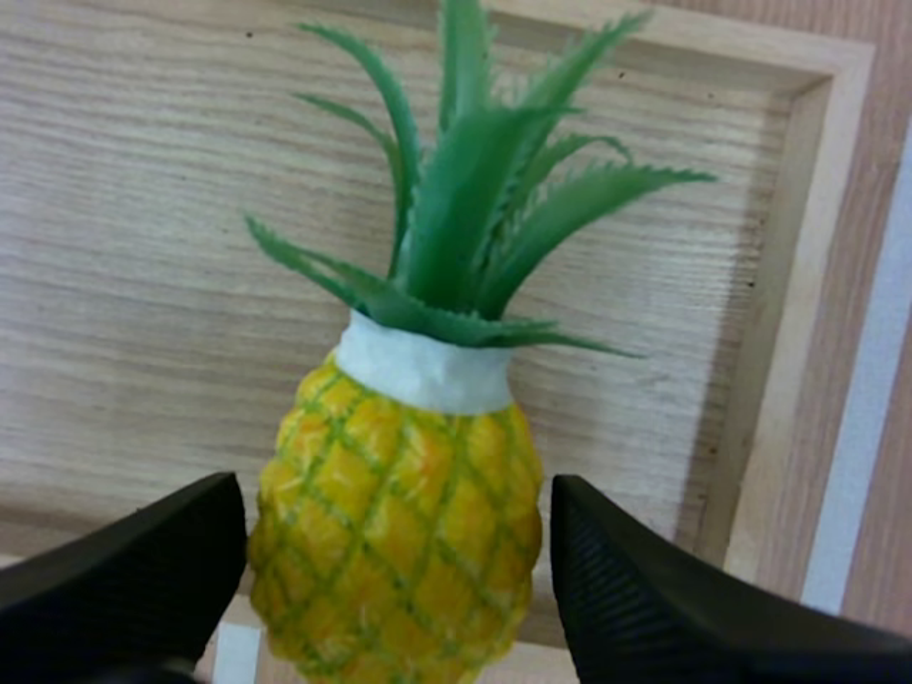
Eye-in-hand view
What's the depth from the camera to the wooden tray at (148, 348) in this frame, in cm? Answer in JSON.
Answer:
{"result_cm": 14.4}
